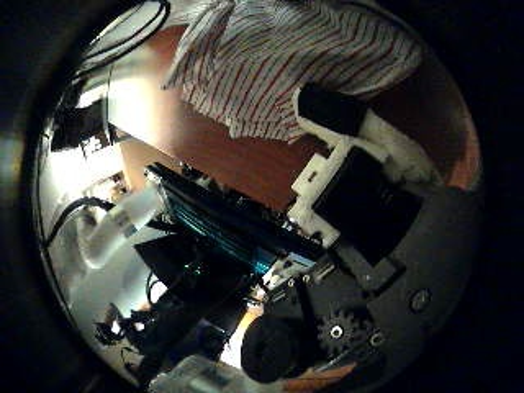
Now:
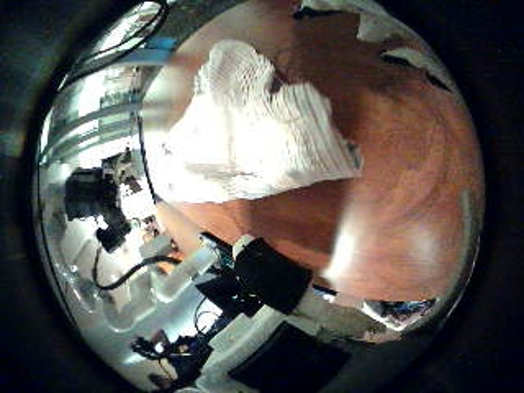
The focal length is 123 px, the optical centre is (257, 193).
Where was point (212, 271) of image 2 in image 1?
[157, 225]
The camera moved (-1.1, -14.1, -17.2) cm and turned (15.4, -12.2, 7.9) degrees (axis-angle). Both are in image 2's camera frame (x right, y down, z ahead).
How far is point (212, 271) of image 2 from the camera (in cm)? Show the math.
Match in image 1: (157, 225)
Lens distortion: too large to triangulate
Depth ≈ 53.0 cm
